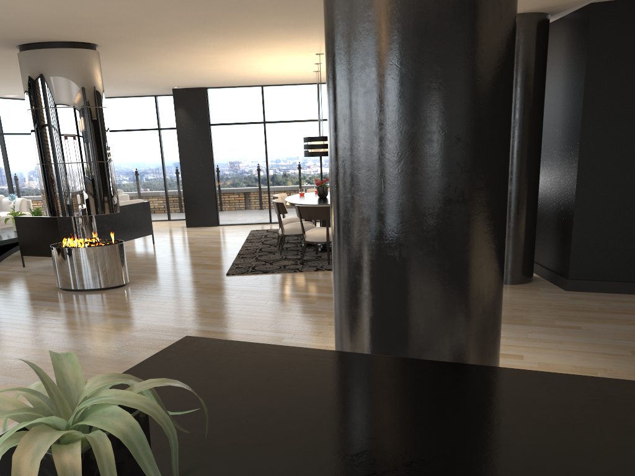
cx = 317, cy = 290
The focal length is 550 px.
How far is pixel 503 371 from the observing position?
4.11ft

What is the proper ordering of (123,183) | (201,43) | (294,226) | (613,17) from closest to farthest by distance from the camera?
(613,17) → (201,43) → (294,226) → (123,183)

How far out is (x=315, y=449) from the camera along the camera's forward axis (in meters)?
0.96

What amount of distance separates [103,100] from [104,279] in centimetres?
204

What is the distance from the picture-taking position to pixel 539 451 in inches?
36.6

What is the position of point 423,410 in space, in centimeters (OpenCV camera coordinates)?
(21, 24, 109)

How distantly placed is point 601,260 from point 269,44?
4.39m

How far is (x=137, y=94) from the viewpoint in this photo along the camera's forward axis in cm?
1156

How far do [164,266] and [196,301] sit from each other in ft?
6.75

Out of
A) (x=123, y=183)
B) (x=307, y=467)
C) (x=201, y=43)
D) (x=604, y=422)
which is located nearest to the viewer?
(x=307, y=467)

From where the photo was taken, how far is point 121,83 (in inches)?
376

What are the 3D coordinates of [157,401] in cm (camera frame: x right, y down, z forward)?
(-25, 17, 86)

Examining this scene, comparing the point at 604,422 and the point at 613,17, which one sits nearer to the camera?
the point at 604,422

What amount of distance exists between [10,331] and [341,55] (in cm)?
440

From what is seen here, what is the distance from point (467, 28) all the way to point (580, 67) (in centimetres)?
387

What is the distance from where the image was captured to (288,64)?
26.7ft

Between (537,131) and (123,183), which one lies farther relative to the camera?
(123,183)

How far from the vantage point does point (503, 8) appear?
7.21 feet

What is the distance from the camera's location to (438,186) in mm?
2229

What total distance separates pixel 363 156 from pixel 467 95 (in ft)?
1.57

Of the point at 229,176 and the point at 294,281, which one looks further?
the point at 229,176

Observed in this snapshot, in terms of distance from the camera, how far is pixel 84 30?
5.32 meters

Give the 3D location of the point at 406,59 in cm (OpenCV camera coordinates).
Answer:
(34, -88, 209)
